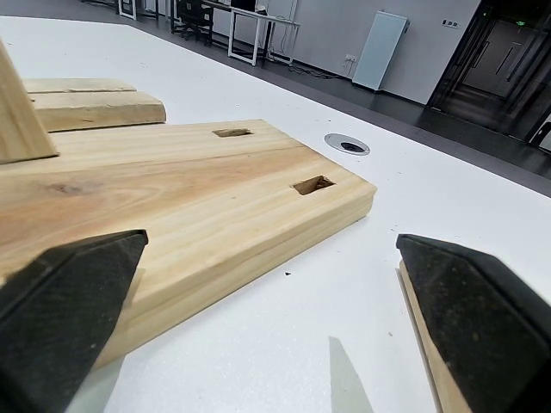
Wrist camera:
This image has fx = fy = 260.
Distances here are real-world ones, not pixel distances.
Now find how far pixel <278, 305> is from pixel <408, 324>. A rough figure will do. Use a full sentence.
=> The straight-line distance between pixel <408, 324> and pixel <278, 305> is 7 centimeters.
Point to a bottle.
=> I don't see any bottle in this image.
